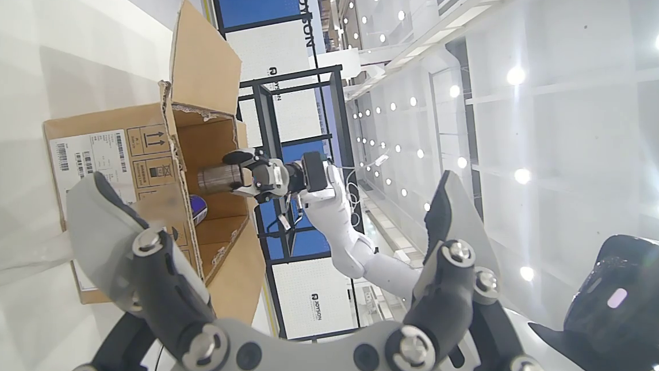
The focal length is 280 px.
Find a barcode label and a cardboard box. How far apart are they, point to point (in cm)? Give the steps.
Barcode label: pixel (61, 148), depth ≈ 31.3 cm
Cardboard box: pixel (150, 152), depth ≈ 31.4 cm
Offset in the image plane ≈ 11.1 cm
Depth offset = 31.4 - 31.3 = 0.1 cm
Total distance = sqrt(offset in the image plane^2 + depth offset^2) = sqrt(11.1^2 + 0.1^2) = 11.1 cm
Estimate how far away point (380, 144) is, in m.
6.938
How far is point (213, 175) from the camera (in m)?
0.576
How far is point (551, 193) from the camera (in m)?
3.926
